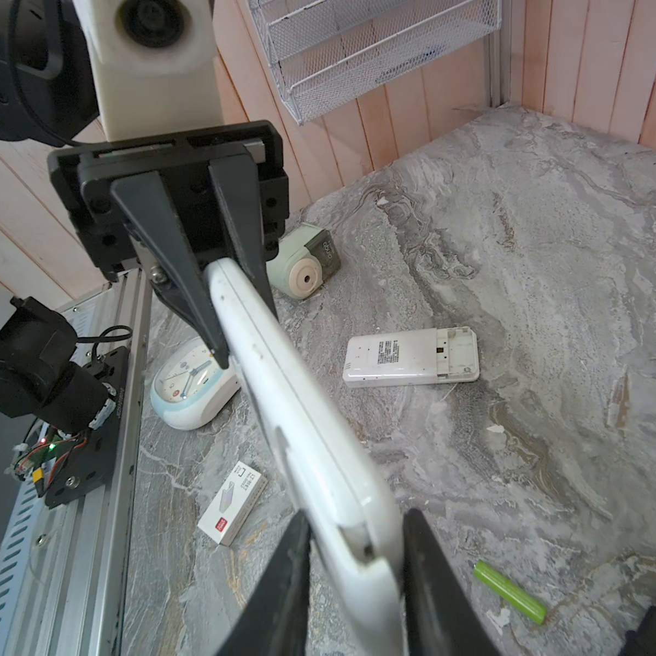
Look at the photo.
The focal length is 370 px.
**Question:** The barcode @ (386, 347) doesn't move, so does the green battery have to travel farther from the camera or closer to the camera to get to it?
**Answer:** farther

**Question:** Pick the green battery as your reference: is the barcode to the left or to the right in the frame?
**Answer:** left

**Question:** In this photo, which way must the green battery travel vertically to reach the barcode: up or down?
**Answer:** up

